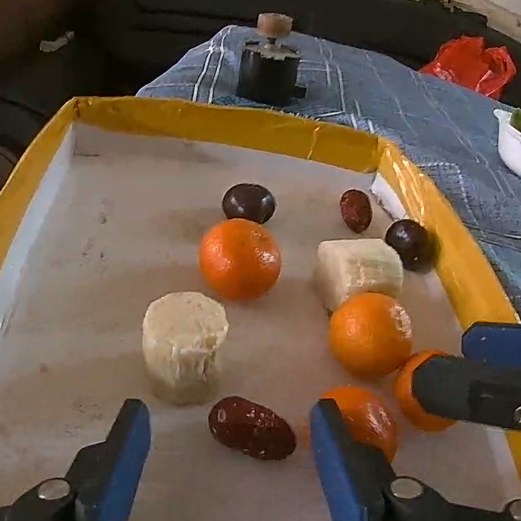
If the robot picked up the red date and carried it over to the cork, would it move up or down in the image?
up
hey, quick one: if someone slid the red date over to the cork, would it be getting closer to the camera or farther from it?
farther
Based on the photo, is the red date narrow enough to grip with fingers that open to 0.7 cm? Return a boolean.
false
